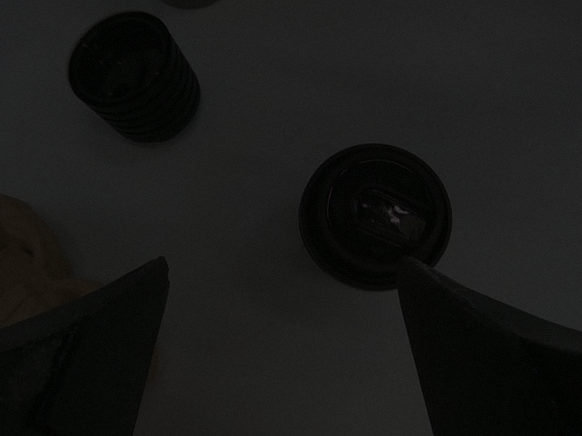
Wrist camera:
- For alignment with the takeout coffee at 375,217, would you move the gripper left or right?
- right
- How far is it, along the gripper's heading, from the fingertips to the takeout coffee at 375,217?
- 62 mm
